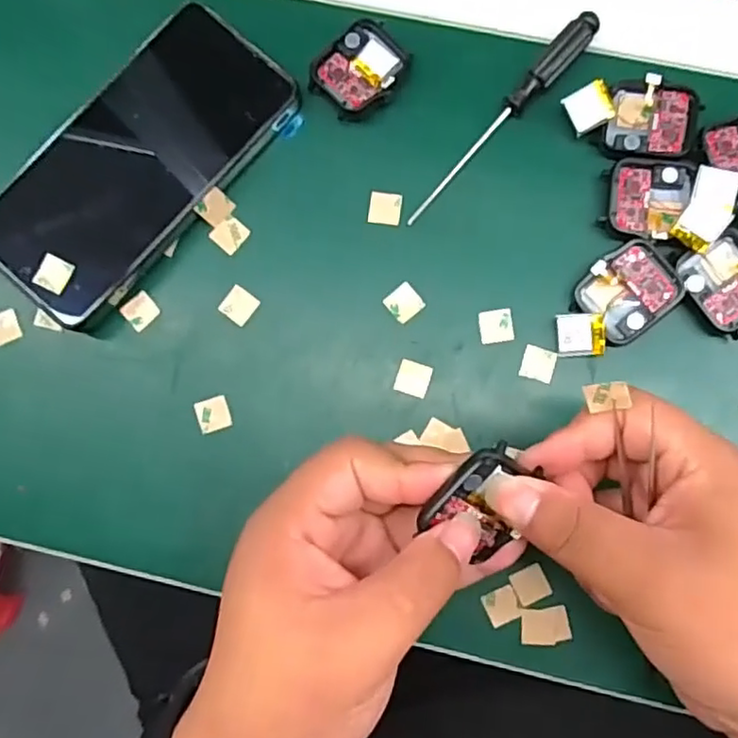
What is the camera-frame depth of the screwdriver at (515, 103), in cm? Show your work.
Opposite edges: (596, 13), (411, 225)
Physical span parallel to the image plane ~ 13.7 cm
Apparent span = sqrt((596 - 411)**2 + (225 - 13)**2) = 281 px
Focal length ~ 650 px
Distance from the camera = focal length * physical span / apparent span = 650 * 13.7 / 281 = 31.7 cm
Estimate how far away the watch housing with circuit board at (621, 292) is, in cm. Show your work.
Opposite edges: (581, 312), (653, 247)
Physical span parallel to the image plane ~ 4.5 cm
Apparent span = sqrt((653 - 581)**2 + (312 - 247)**2) = 97 px
Distance from the camera = focal length * physical span / apparent span = 650 * 4.5 / 97 = 30.2 cm
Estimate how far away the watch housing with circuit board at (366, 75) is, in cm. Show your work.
Opposite edges: (330, 101), (393, 39)
Physical span parallel to the image plane ~ 4.4 cm
Apparent span = sqrt((393 - 330)**2 + (101 - 39)**2) = 88 px
Distance from the camera = focal length * physical span / apparent span = 650 * 4.4 / 88 = 32.5 cm
